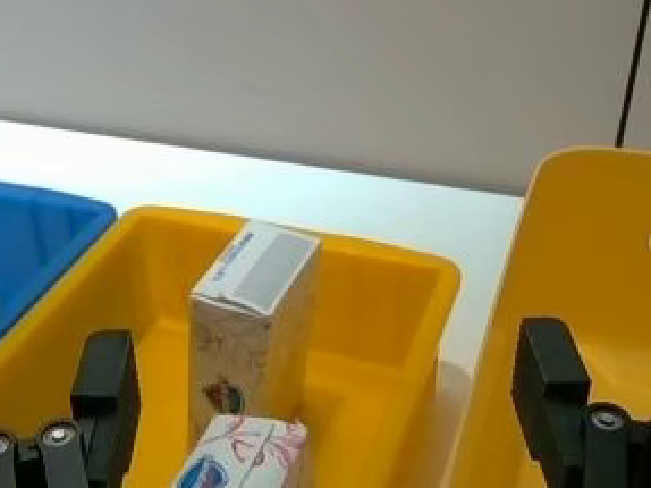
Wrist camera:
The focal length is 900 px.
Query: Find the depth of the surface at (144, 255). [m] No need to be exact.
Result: 0.48
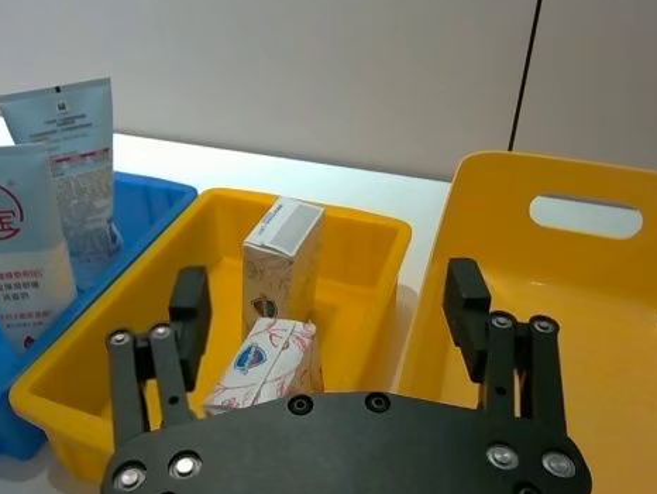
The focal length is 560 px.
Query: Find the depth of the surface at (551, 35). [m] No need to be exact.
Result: 0.48
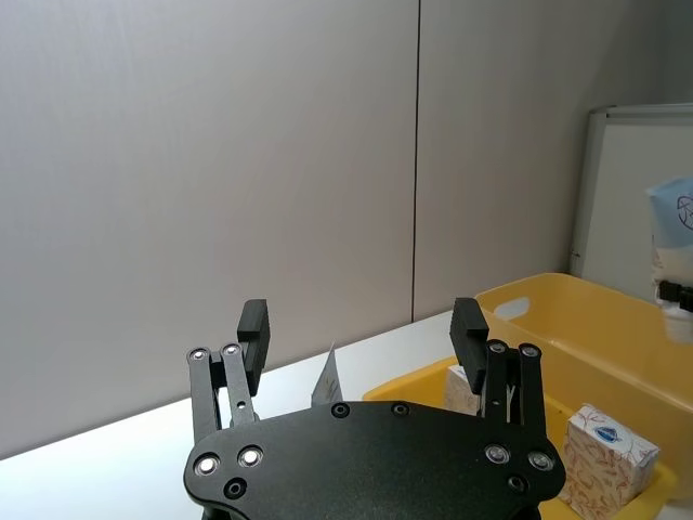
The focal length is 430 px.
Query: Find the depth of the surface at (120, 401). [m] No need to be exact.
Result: 0.54
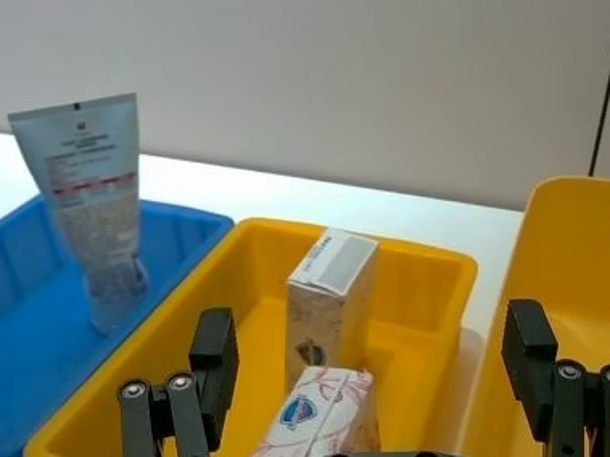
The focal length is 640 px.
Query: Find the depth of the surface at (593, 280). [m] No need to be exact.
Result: 0.43
